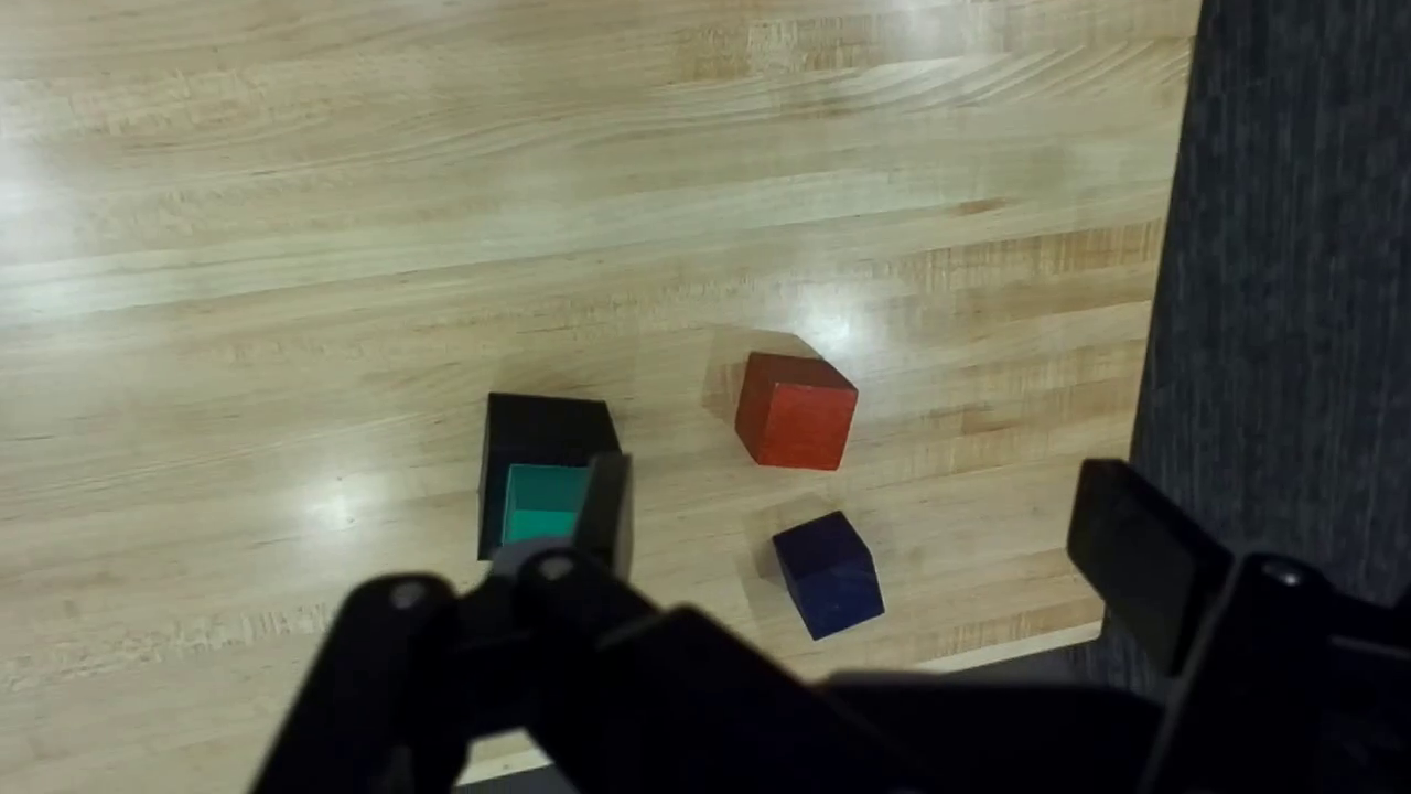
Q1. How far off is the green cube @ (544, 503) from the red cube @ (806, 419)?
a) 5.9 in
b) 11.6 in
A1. a

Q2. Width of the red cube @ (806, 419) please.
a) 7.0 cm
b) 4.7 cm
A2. a

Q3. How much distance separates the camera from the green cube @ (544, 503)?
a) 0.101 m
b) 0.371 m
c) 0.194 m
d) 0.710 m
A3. b

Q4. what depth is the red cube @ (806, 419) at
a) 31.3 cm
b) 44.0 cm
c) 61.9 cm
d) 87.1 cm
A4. b

